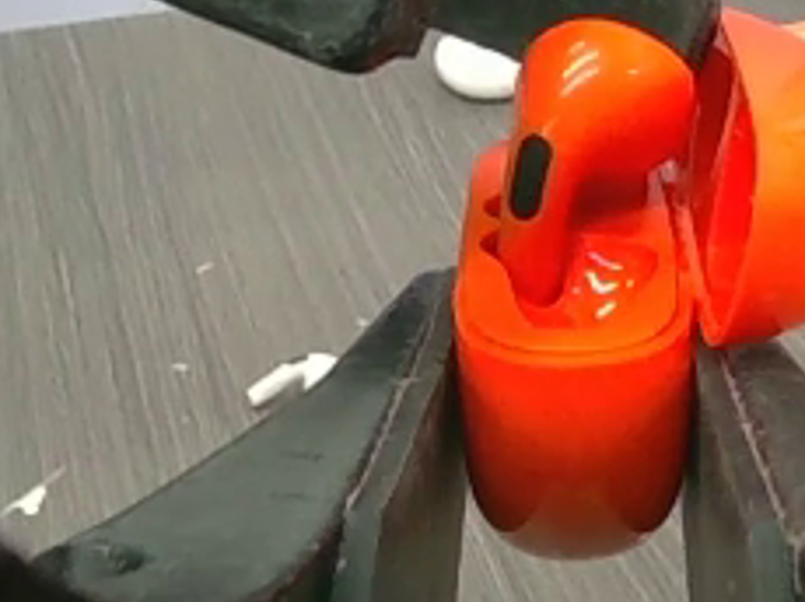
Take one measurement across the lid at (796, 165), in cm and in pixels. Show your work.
True size ≈ 2.6 cm
Endpoints: (796, 33), (796, 327)
Size in pixels = 327 − 33 = 294 px
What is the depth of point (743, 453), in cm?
9.5
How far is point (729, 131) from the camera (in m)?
0.116
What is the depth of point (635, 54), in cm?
11.4
